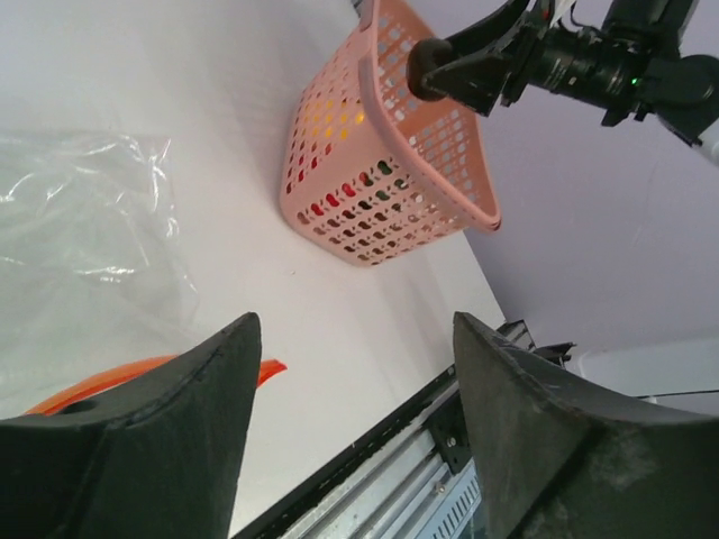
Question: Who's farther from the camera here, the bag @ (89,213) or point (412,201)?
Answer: It would be point (412,201).

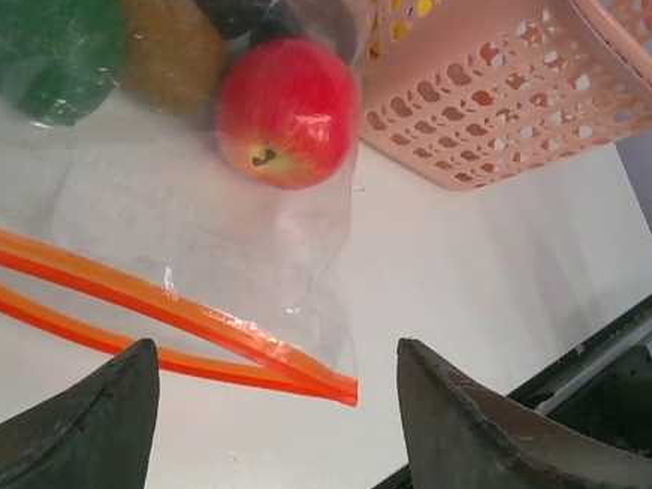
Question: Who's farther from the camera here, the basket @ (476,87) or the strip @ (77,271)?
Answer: It would be the basket.

